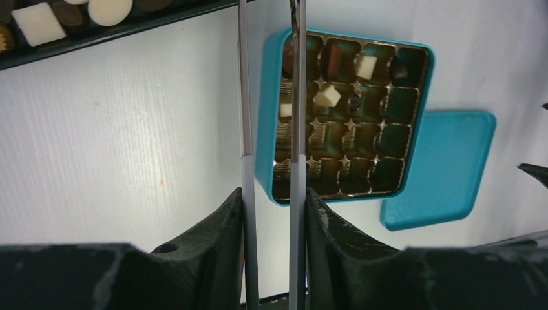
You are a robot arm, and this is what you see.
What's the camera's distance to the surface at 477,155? About 454 millimetres.
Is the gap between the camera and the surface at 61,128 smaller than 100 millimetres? No.
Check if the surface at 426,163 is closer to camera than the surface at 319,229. No.
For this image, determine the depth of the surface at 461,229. About 504 millimetres.
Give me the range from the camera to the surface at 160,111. About 291 millimetres.
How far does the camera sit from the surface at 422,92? About 321 millimetres.
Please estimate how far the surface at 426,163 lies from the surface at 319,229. About 397 millimetres.
